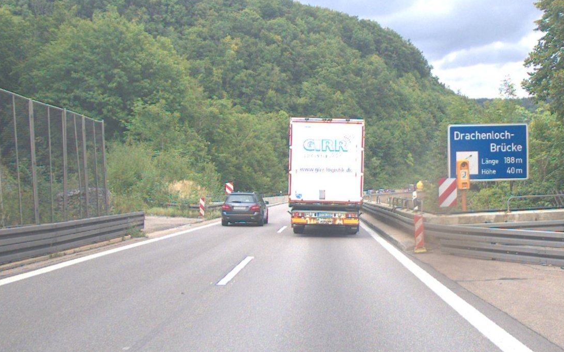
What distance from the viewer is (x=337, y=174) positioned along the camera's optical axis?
90.8 feet

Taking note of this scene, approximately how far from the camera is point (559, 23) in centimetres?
2202

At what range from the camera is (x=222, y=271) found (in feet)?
52.3

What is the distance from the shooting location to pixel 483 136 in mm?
30266

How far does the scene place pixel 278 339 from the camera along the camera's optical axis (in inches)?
339

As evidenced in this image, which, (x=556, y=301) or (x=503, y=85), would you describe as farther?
(x=503, y=85)

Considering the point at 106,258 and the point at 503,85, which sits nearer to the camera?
the point at 106,258

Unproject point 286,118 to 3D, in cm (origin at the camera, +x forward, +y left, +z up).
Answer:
(2764, -17, 181)

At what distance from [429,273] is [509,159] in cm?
1577

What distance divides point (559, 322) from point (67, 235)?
14.0 meters

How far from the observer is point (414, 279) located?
1473 centimetres

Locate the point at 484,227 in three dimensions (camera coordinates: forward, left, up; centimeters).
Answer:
(1911, -471, -114)

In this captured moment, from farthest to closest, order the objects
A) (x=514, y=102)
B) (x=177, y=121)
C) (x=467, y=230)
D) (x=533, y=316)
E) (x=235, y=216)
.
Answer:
(x=177, y=121), (x=514, y=102), (x=235, y=216), (x=467, y=230), (x=533, y=316)

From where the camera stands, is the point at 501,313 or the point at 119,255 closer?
the point at 501,313

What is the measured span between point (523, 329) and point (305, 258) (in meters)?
10.0

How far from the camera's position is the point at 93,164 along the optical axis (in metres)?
26.3

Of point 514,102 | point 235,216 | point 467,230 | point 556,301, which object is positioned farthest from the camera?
point 514,102

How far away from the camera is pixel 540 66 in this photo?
2409 centimetres

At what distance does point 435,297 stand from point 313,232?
18.6 meters

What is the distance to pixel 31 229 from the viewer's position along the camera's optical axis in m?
18.3

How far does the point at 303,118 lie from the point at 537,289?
15.5 meters

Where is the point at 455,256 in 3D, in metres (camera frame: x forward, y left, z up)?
(19.67, -4.17, -1.84)

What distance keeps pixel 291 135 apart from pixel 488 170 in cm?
790
